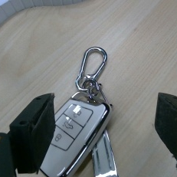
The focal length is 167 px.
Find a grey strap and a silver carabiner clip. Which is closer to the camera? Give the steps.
Grey strap: pixel (104, 158), depth ≈ 12.0 cm
Silver carabiner clip: pixel (93, 67), depth ≈ 15.6 cm
Compare the depths: 12.0 < 15.6
Closer: grey strap
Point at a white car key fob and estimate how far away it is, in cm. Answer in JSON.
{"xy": [77, 141], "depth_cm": 11.6}
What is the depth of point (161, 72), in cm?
15.4
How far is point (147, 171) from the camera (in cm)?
13.2
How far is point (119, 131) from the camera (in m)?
0.14
